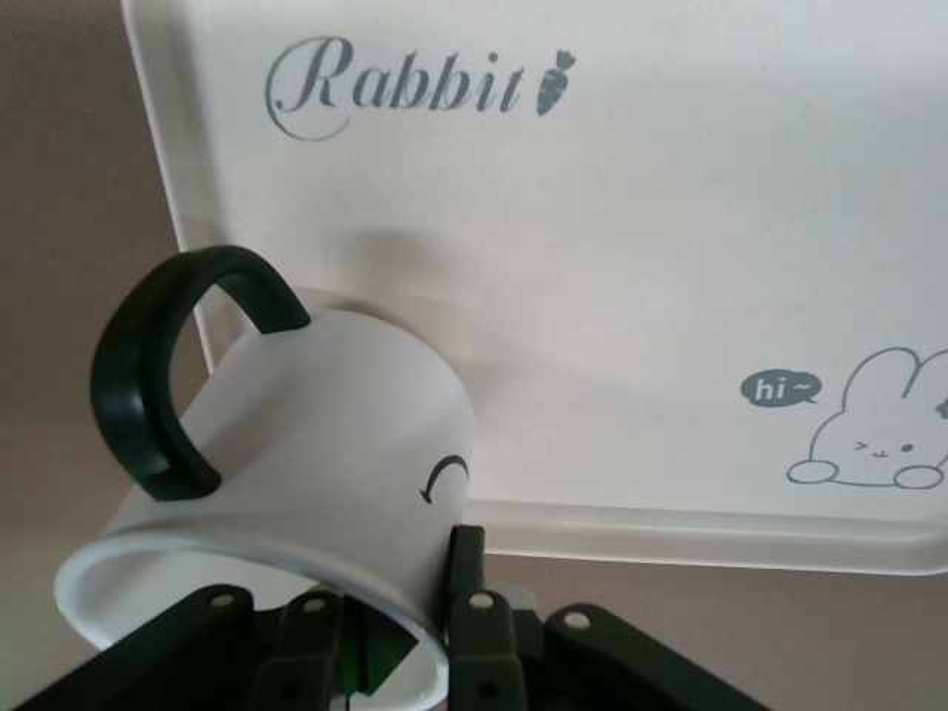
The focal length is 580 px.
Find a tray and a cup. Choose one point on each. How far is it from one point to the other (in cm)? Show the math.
Tray: at (659, 218), depth ≈ 17.5 cm
Cup: at (311, 467), depth ≈ 13.1 cm
Offset across the image ≈ 11.5 cm
Depth offset = 17.5 - 13.1 = 4.4 cm
Distance = √(offset across the image² + depth offset²) = √(11.5² + 4.4²) = 12.3 cm
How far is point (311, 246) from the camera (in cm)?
18.4
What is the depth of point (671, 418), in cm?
21.2
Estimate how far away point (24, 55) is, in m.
0.162
